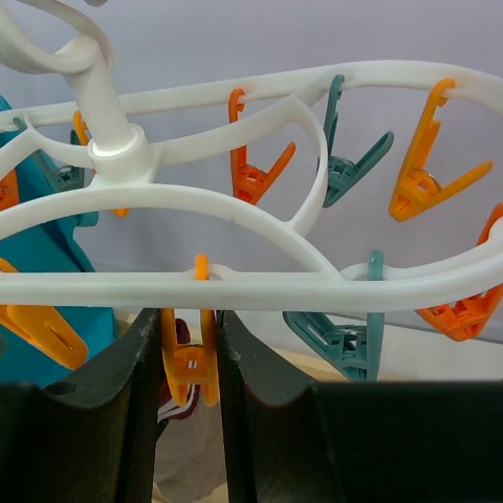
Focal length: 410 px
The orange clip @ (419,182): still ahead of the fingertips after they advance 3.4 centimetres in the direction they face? yes
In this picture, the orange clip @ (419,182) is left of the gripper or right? right
